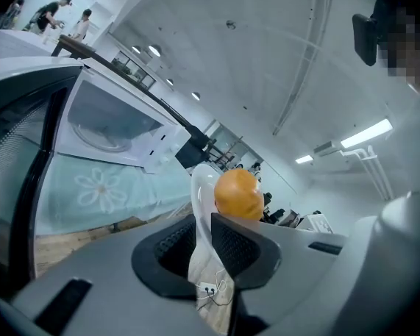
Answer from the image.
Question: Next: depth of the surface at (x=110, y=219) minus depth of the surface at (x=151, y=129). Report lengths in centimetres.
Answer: Estimated -14.5 cm.

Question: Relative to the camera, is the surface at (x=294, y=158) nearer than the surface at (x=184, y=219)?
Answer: No

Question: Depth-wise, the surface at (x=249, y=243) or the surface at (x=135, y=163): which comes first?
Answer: It looks like the surface at (x=249, y=243) is nearer.

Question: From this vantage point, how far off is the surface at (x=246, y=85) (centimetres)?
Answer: Close to 307.6 cm.

